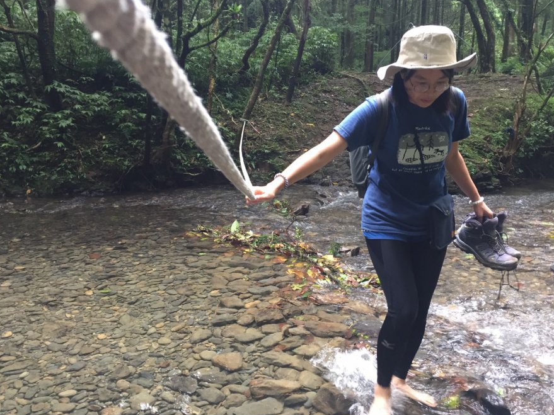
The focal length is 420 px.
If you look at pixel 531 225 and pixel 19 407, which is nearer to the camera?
pixel 19 407

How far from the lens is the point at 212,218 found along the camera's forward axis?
6986 mm

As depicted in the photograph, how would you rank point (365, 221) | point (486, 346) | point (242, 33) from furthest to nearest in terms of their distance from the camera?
point (242, 33)
point (486, 346)
point (365, 221)

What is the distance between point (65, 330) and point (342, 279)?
268cm

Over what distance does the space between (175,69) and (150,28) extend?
11 centimetres

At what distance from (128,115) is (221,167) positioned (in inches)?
346

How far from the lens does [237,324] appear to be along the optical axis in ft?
11.8

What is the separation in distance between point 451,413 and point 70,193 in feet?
25.3

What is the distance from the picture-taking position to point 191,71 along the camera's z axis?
9.78m

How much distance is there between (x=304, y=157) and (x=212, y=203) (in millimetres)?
5998

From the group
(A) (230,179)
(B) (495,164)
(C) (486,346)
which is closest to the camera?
(A) (230,179)

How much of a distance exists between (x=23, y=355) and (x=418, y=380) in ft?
9.49

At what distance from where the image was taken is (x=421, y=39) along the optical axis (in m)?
2.06

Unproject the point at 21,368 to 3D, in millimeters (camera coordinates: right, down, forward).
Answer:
(-1800, 1138, 3053)

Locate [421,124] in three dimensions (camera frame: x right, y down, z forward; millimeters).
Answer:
(762, -440, 2206)

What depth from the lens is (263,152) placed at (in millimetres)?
10270

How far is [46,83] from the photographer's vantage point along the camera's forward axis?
8905mm

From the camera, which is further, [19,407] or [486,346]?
[486,346]

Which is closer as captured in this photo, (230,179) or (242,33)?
(230,179)

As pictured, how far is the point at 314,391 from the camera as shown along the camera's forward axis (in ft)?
9.12

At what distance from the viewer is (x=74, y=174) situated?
8.34 metres

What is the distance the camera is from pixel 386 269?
2285 mm

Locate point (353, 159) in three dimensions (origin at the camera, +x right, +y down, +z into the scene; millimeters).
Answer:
(441, -277, 2428)
